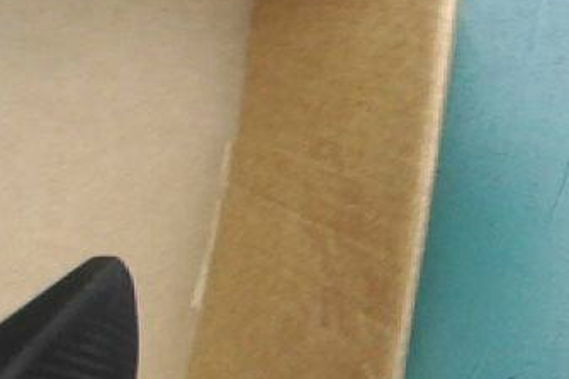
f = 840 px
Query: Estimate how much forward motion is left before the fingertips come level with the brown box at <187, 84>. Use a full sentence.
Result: Along where the gripper points, the separation between its tips and the brown box at <187, 84> is 19.7 centimetres.
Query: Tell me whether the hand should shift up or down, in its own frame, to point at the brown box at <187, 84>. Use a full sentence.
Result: To aim directly at the brown box at <187, 84>, the end effector must shift, in its own frame, down.
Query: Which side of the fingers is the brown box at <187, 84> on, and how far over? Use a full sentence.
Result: The lateral shift required before the jaws line up with the brown box at <187, 84> is 7.4 centimetres to the left.
